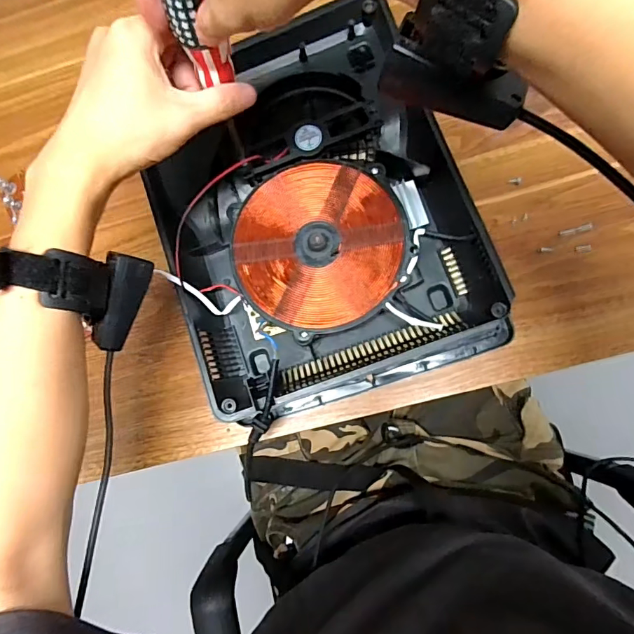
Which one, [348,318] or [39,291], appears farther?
[348,318]

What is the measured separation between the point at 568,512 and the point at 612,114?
49.6 cm

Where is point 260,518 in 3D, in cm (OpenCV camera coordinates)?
(-7.7, 27.6, 59.4)

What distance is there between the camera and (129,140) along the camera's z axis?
0.926 feet

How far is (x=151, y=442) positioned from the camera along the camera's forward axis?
0.45 meters

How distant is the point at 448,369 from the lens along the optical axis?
429mm

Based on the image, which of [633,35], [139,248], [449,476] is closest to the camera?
[633,35]

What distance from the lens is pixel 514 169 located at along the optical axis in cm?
46.4

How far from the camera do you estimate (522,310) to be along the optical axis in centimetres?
43.4

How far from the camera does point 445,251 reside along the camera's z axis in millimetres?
443

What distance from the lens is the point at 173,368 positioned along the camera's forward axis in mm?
457

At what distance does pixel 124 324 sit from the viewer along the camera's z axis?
32.2cm

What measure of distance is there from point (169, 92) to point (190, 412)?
0.935 ft

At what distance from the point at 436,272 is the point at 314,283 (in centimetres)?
11.9

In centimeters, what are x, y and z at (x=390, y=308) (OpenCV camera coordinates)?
(6.3, -0.6, 39.3)

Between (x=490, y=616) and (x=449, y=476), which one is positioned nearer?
(x=490, y=616)

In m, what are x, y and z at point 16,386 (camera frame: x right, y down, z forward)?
(-0.172, 0.040, 0.249)

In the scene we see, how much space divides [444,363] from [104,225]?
0.38 metres

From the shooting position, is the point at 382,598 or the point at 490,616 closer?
the point at 490,616

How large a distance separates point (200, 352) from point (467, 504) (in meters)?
0.33

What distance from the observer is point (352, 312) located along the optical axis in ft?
1.30

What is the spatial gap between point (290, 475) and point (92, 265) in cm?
36.9

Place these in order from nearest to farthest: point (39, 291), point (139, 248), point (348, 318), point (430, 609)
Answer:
point (39, 291) → point (430, 609) → point (348, 318) → point (139, 248)
